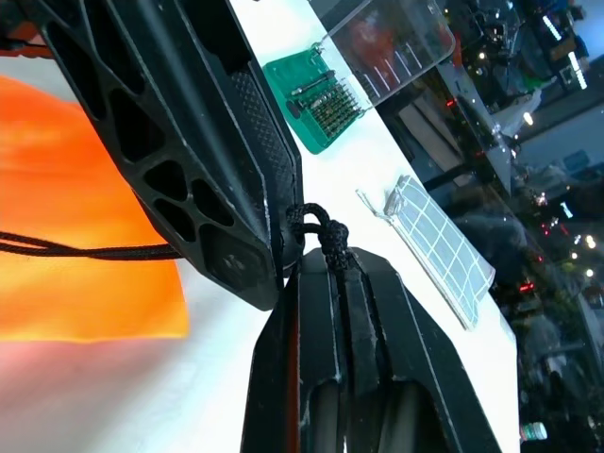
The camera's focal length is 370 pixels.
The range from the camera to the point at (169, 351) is twenty centimetres.
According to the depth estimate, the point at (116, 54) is six centimetres from the camera.
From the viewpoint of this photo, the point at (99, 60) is six centimetres away.
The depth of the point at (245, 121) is eight centimetres.
